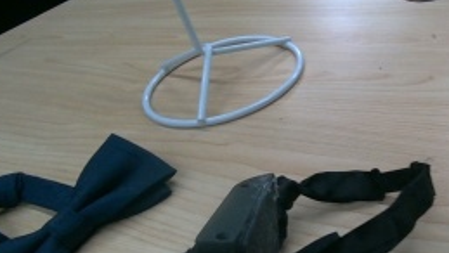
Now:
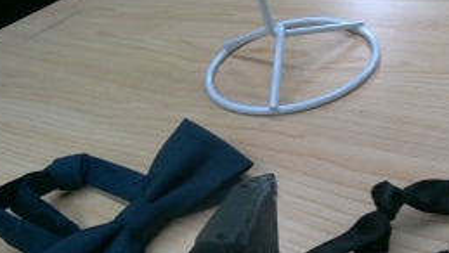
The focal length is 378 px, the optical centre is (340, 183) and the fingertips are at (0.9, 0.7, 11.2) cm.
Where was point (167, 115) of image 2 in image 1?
[104, 133]
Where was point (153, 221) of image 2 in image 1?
[80, 228]
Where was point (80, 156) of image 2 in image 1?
[15, 175]
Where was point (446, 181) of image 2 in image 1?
[337, 172]
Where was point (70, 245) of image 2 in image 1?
out of view
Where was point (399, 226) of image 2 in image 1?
[301, 216]
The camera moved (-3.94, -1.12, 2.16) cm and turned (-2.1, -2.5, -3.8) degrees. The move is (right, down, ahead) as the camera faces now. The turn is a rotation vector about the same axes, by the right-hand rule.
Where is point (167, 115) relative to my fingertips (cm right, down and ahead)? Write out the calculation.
Same point in image 1: (104, 133)
Lens distortion: small
Corrected for the turn = (104, 133) rotated by (2.1, 2.5, 3.8) degrees = (129, 106)
Shift in x = 129 - 167 = -38 px
Pixels from centre = 129 - 340 = -211 px
Depth = (focal length × move right - pixels from centre × move ahead) / shift = (378 × (-3.94) - (-211) × 2.16) / (-38) = (-1489.32 - (-455.76)) / (-38) = -1033.56 / (-38) = 27.2 cm
Right of the camera = (x - centre x) × depth / focal length = (167 - 340) × 27.2 / 378 = -12.4 cm
Down from the camera = (y - centre y) × depth / focal length = (115 - 183) × 27.2 / 378 = -4.9 cm
From the fingertips = (right, down, depth) - fingertips = (-12.4, -4.9, 27.2) - (0.9, 0.7, 11.2) = (-13.3, -5.6, 16.0) cm
Would the fingertips close on that exact spot? no
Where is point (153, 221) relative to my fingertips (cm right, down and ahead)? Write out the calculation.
Same point in image 1: (80, 228)
Lens distortion: small
Corrected for the turn = (80, 228) rotated by (2.1, 2.5, 3.8) degrees = (102, 197)
Shift in x = 102 - 153 = -51 px
Pixels from centre = 102 - 340 = -238 px
Depth = (focal length × move right - pixels from centre × move ahead) / shift = (378 × (-3.94) - (-238) × 2.16) / (-51) = (-1489.32 - (-514.08)) / (-51) = -975.24 / (-51) = 19.1 cm
Right of the camera = (x - centre x) × depth / focal length = (153 - 340) × 19.1 / 378 = -9.4 cm
Down from the camera = (y - centre y) × depth / focal length = (221 - 183) × 19.1 / 378 = 1.9 cm
From the fingertips = (right, down, depth) - fingertips = (-9.4, 1.9, 19.1) - (0.9, 0.7, 11.2) = (-10.3, 1.2, 7.9) cm
Would the fingertips close on that exact spot? no
